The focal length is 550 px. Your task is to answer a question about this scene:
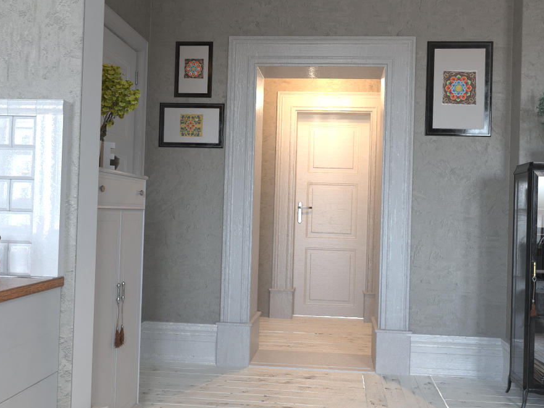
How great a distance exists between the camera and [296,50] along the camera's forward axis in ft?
13.0

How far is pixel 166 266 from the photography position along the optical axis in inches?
161

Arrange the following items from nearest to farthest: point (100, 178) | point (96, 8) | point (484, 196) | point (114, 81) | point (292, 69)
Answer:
point (96, 8), point (100, 178), point (114, 81), point (484, 196), point (292, 69)

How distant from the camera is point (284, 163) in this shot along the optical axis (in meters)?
5.80

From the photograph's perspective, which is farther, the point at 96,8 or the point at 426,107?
the point at 426,107

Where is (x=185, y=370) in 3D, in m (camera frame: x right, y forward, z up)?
(-0.60, 3.84, -1.16)

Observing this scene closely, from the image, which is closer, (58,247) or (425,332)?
(58,247)

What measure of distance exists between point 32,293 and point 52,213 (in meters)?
0.32

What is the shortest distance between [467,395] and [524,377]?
15.2 inches

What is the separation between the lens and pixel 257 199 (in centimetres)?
422

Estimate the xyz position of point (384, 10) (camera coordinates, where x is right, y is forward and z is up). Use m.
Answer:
(0.82, 3.92, 1.40)

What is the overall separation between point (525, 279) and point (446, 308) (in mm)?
747

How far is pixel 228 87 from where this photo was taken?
402 centimetres

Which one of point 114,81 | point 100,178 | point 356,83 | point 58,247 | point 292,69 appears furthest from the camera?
point 356,83

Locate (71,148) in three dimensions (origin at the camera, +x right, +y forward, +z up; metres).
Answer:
(-0.76, 2.10, 0.21)

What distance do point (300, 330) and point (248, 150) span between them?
202 cm

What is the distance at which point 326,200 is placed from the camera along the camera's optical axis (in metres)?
5.91

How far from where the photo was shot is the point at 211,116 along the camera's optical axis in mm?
4054

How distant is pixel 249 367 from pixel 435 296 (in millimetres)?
1415

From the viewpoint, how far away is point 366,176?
587cm

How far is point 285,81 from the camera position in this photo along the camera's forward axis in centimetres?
582

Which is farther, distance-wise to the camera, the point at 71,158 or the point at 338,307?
the point at 338,307

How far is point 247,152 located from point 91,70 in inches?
75.4
